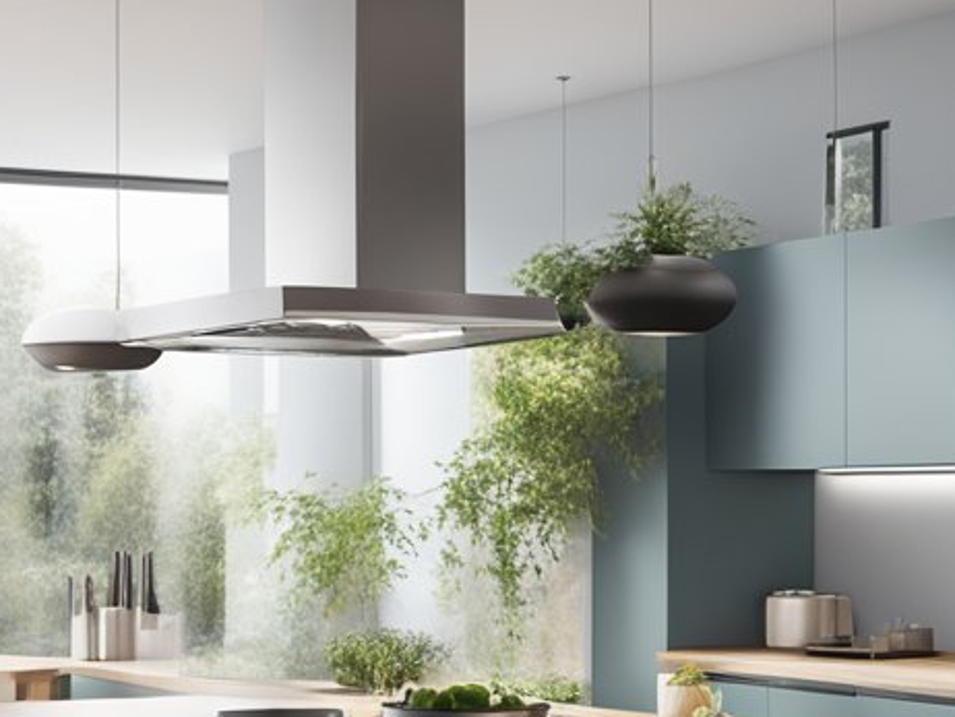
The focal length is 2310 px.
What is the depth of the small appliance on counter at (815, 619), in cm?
760.2
